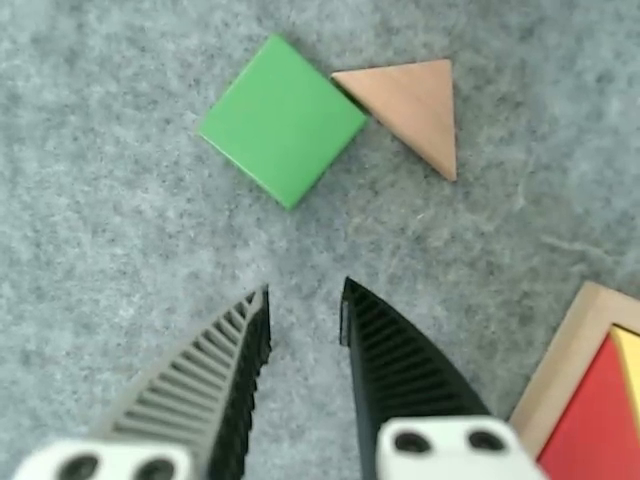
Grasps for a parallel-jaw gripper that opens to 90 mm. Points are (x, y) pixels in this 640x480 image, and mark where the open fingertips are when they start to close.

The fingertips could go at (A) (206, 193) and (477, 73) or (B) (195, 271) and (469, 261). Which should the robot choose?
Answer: A

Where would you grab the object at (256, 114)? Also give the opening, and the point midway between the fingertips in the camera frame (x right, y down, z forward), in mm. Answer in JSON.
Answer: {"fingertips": [[182, 145], [471, 131]], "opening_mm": 87, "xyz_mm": [3, -31, 136]}

